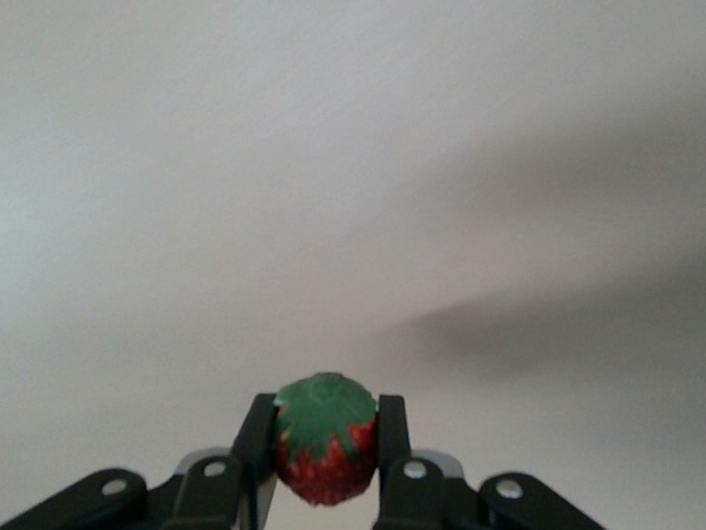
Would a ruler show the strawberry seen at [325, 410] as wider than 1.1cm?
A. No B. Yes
B.
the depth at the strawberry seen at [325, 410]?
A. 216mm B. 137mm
B.
